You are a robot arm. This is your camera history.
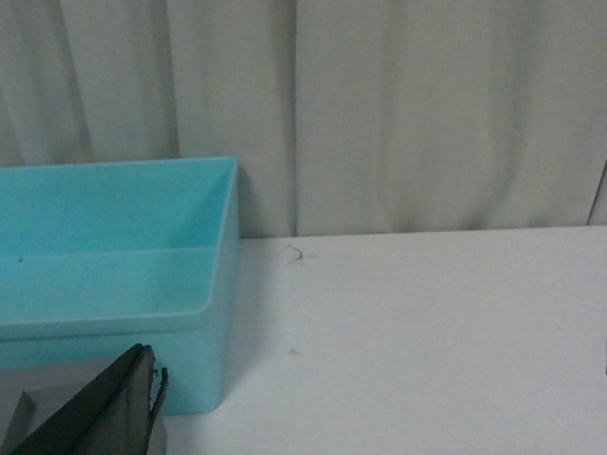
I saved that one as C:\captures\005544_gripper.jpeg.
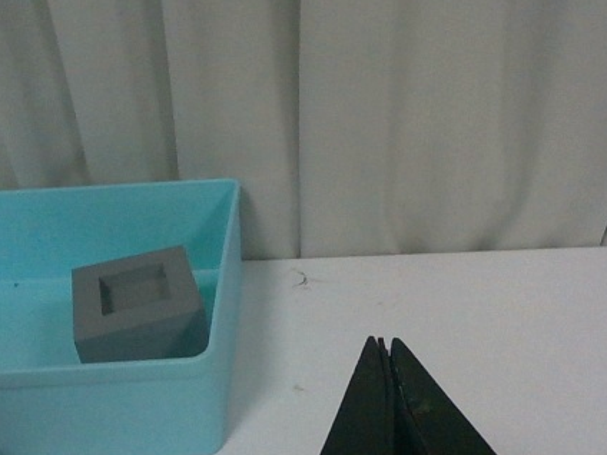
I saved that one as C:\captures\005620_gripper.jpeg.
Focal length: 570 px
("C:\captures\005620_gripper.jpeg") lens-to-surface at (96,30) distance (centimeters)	45.4
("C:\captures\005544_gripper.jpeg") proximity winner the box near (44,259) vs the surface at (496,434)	surface at (496,434)
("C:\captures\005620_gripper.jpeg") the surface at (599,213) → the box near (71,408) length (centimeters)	51.1
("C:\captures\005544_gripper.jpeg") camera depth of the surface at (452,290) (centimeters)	53.2
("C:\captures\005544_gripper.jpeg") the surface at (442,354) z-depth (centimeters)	46.4
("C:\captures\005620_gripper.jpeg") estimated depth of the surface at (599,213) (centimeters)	57.2
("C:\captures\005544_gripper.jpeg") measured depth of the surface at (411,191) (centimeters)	59.8
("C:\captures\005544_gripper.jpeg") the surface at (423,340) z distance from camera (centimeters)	47.9
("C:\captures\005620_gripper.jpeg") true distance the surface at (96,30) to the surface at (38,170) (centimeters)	15.7
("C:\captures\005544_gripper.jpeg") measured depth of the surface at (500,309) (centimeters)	50.7
